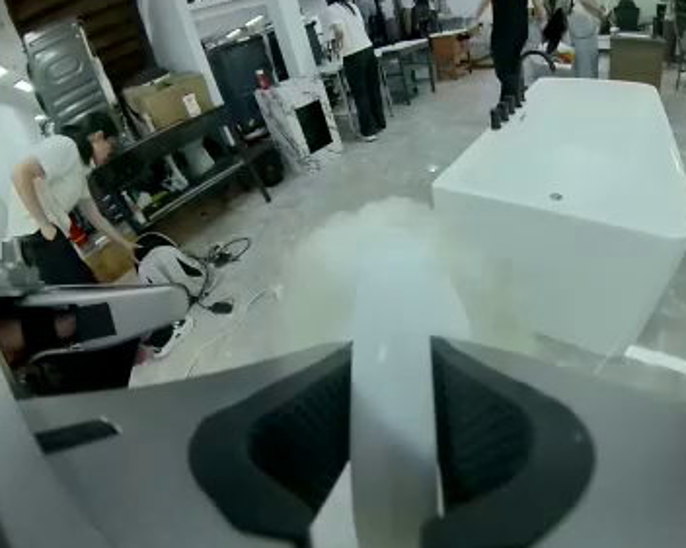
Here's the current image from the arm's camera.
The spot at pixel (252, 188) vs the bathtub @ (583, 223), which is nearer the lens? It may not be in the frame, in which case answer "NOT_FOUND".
The bathtub @ (583, 223).

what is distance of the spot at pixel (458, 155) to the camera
2.04 m.

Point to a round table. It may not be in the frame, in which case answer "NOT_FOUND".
NOT_FOUND

